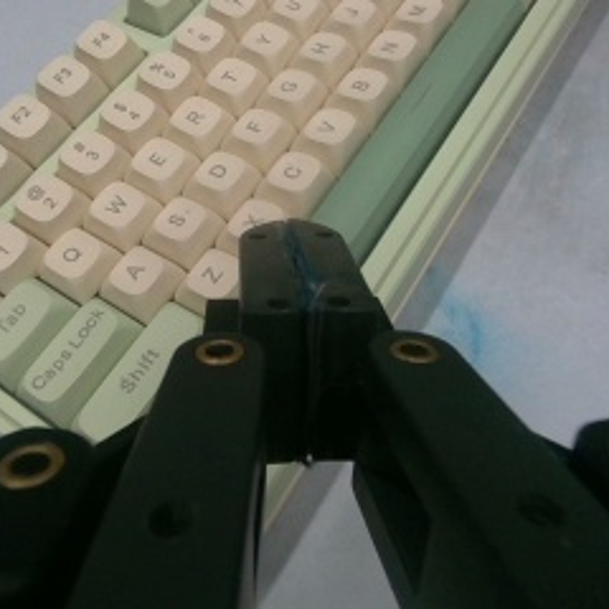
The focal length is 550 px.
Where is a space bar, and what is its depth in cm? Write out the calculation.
Position in the image: (369, 191)
Edge pixels: (398, 101), (447, 133)
Size in pixels = √((447 - 398)² + (133 - 101)²) = 59 px
True size ≈ 1.7 cm
Depth = focal length · true size / size in pixels = 550 · 1.7 / 59 = 15.8 cm
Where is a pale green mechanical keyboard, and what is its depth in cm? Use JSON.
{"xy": [224, 115], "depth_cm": 16.7}
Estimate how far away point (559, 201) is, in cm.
16.9
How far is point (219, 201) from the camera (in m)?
0.153
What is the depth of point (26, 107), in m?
0.169
